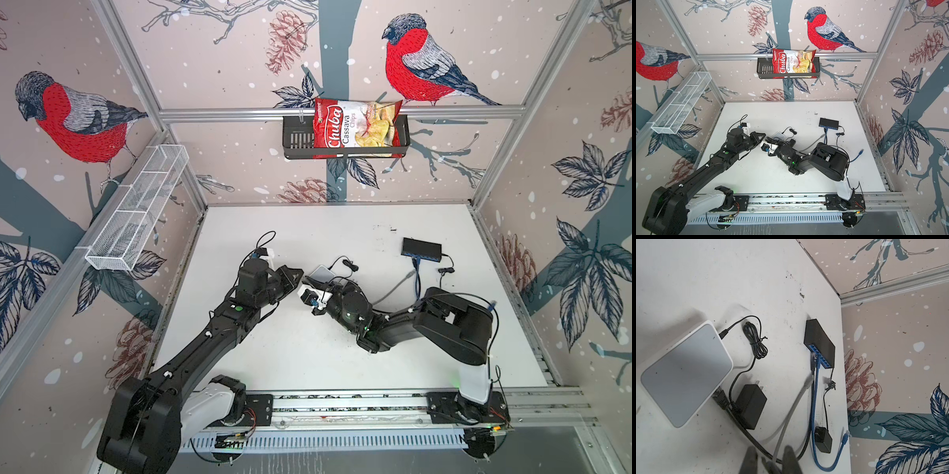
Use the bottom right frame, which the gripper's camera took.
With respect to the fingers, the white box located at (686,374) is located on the left.
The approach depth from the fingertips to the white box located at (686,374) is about 11.7 centimeters.
